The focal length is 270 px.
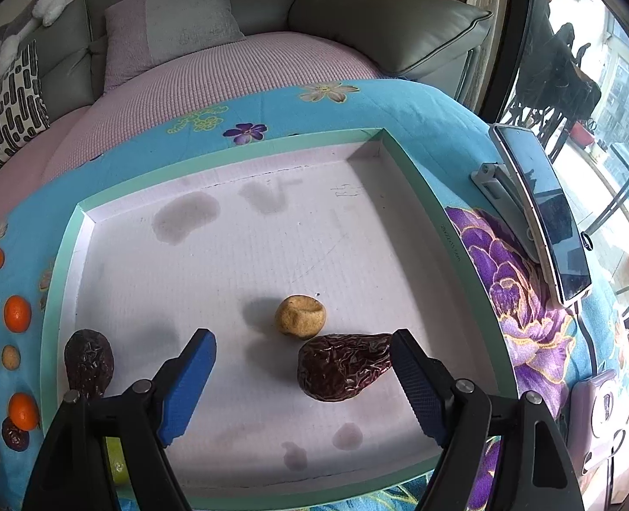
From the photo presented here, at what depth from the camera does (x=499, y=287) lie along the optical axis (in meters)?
0.16

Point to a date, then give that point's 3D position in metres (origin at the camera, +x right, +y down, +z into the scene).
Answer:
(341,372), at (0.013, 0.054, 0.115)

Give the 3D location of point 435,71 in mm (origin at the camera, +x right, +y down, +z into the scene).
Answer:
(246, -367, 395)

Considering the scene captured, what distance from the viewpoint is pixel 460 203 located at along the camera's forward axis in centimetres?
19.6

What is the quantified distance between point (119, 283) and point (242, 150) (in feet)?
0.47

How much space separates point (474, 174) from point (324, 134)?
0.15m

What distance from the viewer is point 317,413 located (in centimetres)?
12.5

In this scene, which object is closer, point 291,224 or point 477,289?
point 477,289

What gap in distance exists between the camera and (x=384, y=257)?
173 millimetres

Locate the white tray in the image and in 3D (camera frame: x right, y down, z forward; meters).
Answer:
[415,172], at (0.075, -0.061, 0.179)

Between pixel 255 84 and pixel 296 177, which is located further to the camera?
pixel 255 84

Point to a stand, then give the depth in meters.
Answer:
(510,199), 0.201 meters

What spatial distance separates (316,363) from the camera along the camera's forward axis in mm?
118

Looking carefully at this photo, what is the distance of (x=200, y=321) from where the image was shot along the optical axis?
151 mm

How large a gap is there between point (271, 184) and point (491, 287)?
18.7 centimetres

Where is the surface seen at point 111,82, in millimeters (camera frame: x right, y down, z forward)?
(-534, -472, 439)

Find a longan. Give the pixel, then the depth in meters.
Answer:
[301, 316], 0.130 meters

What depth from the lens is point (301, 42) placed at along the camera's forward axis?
0.45 metres

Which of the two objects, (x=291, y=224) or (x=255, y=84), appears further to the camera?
(x=255, y=84)

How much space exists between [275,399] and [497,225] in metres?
0.21

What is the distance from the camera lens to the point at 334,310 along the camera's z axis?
0.15 metres
